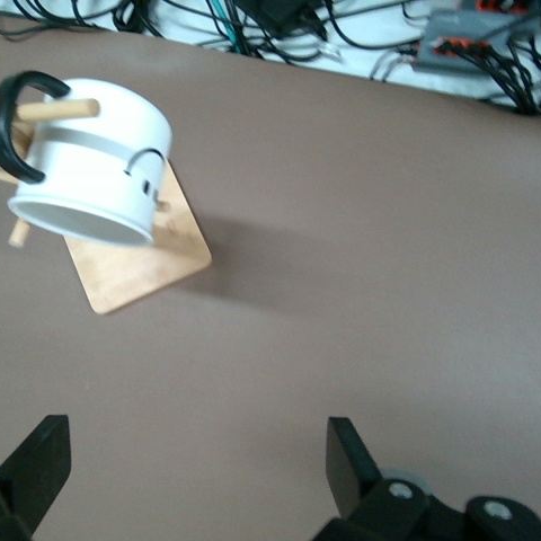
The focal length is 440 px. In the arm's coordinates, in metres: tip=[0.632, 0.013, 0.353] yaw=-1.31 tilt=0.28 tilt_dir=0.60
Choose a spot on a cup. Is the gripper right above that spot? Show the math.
Cup: pixel (92, 157)
Going straight down, the gripper lands at: (247, 379)
Offset right in the image: about -0.072 m
Offset up in the image: about 0.146 m
Image right, in the arm's axes = (cos(yaw), sin(yaw)) = (cos(-1.31), sin(-1.31)) = (0.258, -0.966)
Image up, in the arm's axes = (-sin(yaw), cos(yaw)) = (0.966, 0.258)
Move = offset right * image right + offset up * image up = -0.072 * (0.258, -0.966) + 0.146 * (0.966, 0.258) = (0.122, 0.107) m
Goal = tip + move = (0.632, 0.013) + (0.122, 0.107) = (0.754, 0.120) m
Distance to move = sqrt(0.122^2 + 0.107^2) = 0.162 m
Lined up (within 0.02 m)? 0.162 >= 0.02, so no
